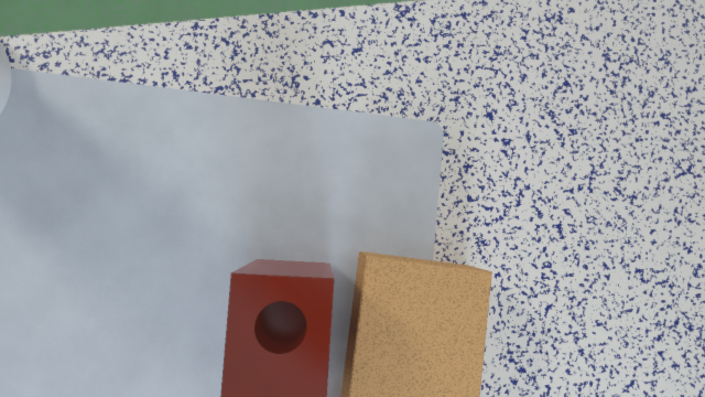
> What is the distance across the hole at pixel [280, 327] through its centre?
0.025 m
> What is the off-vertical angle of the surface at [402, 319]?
90°
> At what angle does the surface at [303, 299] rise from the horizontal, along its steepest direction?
0°
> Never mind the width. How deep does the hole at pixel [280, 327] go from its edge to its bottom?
0.019 m
